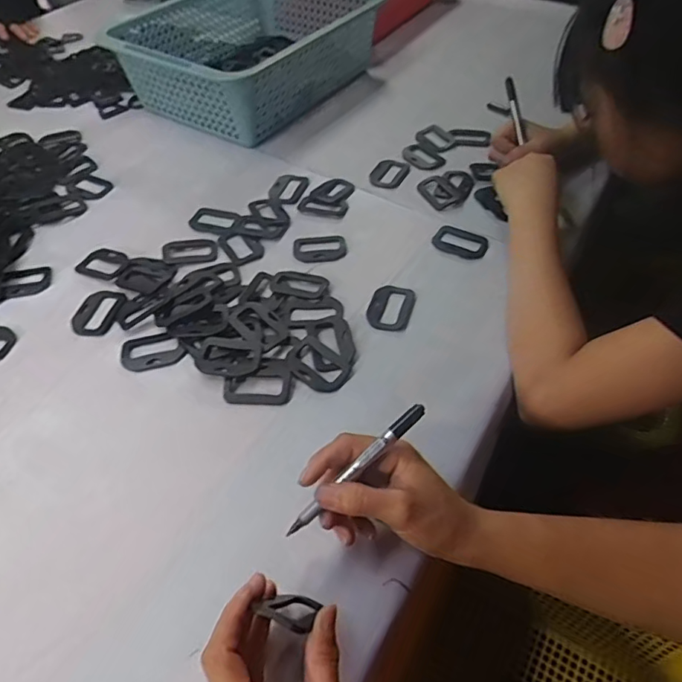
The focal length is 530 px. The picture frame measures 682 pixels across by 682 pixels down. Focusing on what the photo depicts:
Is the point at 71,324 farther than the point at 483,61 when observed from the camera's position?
No

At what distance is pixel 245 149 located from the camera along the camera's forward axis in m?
0.753

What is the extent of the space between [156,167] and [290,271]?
1.029ft

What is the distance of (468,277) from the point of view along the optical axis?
1.877ft

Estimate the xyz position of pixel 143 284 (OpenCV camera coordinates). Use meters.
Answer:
(-0.217, -0.062, 0.581)

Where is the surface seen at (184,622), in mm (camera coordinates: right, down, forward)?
(-108, 195, 370)

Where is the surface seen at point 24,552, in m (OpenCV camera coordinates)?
(-0.240, 0.160, 0.408)

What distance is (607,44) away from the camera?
0.432 m

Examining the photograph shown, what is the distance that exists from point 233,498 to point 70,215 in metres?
0.458

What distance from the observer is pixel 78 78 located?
893 millimetres

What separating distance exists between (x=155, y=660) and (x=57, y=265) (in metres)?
0.440

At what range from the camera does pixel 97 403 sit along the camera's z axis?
0.487m

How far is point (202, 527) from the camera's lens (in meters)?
0.410

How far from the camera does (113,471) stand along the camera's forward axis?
444 millimetres

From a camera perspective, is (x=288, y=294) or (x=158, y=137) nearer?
(x=288, y=294)

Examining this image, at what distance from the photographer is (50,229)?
653 mm

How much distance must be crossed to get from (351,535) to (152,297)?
0.342m

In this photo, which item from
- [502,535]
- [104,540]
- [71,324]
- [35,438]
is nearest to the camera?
[502,535]

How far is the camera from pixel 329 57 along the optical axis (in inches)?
31.69

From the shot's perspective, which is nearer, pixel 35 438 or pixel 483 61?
pixel 35 438

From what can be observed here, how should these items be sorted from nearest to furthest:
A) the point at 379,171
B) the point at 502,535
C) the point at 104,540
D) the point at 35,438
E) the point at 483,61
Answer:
1. the point at 502,535
2. the point at 104,540
3. the point at 35,438
4. the point at 379,171
5. the point at 483,61

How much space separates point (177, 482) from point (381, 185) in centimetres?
45.4

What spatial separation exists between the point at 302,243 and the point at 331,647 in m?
0.429
